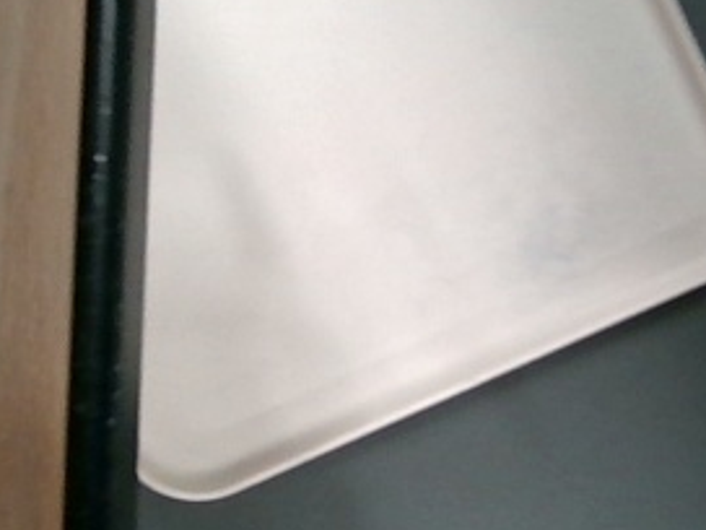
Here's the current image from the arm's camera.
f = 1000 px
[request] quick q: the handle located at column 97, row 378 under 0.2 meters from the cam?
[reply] Yes.
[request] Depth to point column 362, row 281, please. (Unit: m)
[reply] 0.403 meters.
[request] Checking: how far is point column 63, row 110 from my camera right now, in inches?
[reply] 8.2 inches.
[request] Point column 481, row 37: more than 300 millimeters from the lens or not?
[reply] Yes.
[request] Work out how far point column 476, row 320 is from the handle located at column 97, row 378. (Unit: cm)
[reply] 27.4 centimeters.
